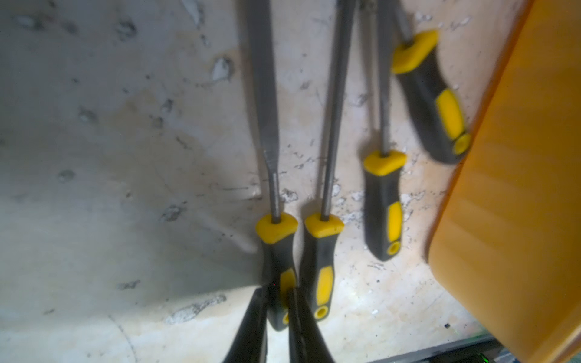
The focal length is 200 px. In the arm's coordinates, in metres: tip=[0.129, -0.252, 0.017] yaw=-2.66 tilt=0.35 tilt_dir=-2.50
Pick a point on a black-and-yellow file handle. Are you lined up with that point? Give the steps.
Black-and-yellow file handle: at (432, 102)
Where the gripper would land: (277, 281)
Error right in the image ≈ 0.064 m
Error up in the image ≈ 0.079 m
Image right, in the arm's axes = (cos(yaw), sin(yaw)) = (cos(-2.66), sin(-2.66)) = (-0.886, -0.463)
Image up, in the arm's axes = (-sin(yaw), cos(yaw)) = (0.463, -0.886)
Move = error right × image right + error up × image up = 0.064 × (-0.886, -0.463) + 0.079 × (0.463, -0.886) = (-0.020, -0.100) m
Target = tip + move = (0.129, -0.252) + (-0.020, -0.100) = (0.109, -0.352) m
Length of the move = √((-0.020)² + (-0.100)²) = 0.102 m
Lined up (within 0.02 m)? 0.102 ≥ 0.02, so no
